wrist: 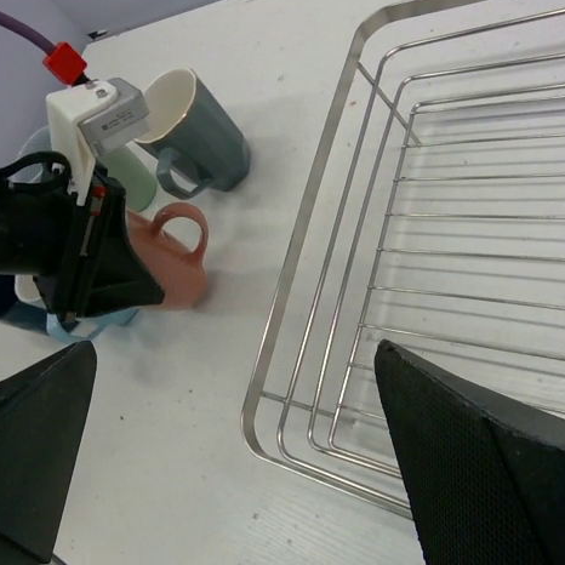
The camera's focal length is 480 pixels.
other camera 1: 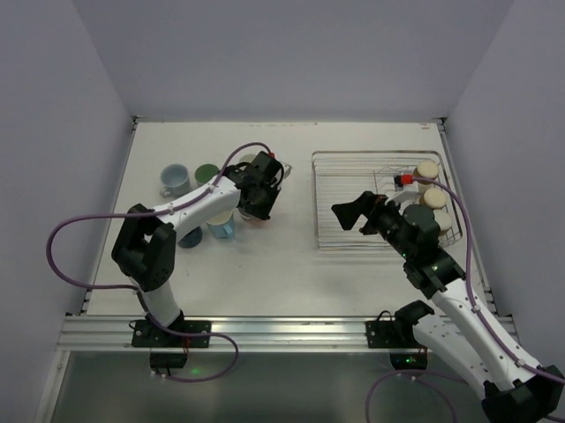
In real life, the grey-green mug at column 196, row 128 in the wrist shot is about 125 mm long.
